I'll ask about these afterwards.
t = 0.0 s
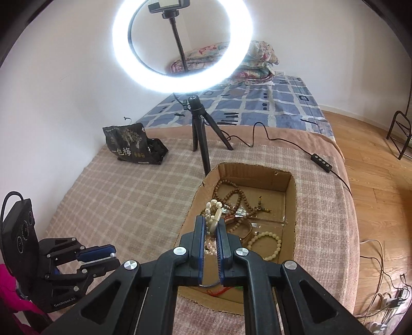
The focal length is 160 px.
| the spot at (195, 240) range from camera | 8.8 centimetres |
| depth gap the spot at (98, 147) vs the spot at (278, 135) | 18.1 centimetres |
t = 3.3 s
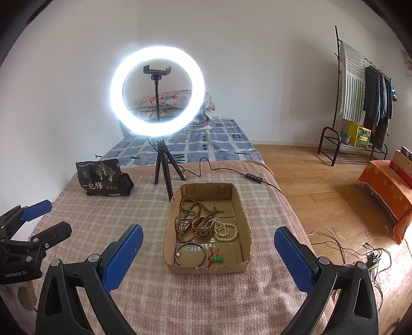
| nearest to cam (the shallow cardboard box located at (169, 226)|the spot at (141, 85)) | the shallow cardboard box located at (169, 226) |
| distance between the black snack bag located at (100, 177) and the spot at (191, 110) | 40.9 centimetres |
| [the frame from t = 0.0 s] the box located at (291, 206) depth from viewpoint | 25.6 centimetres |
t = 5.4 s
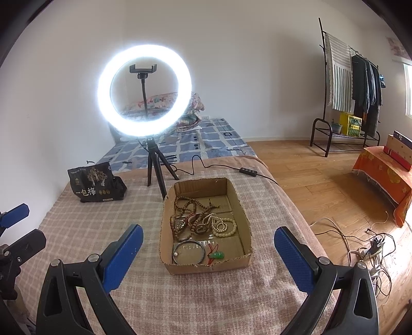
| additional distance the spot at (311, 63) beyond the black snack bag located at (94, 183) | 78.1 centimetres |
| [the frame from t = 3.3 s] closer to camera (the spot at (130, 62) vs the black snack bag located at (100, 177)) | the spot at (130, 62) |
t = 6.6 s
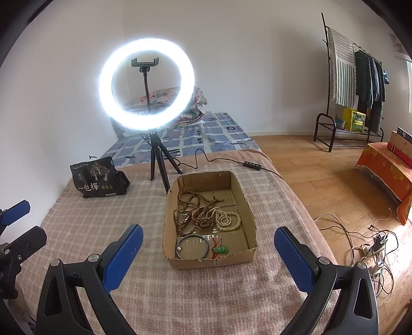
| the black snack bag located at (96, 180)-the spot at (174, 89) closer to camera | the black snack bag located at (96, 180) |
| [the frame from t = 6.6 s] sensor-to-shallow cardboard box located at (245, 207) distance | 33.8 centimetres |
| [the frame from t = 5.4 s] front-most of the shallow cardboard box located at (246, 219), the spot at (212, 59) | the shallow cardboard box located at (246, 219) |
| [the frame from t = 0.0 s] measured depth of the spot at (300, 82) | 89.9 centimetres |
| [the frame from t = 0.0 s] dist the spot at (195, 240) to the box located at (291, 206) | 23.2 centimetres |
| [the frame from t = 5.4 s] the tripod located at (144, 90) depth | 34.7 centimetres |
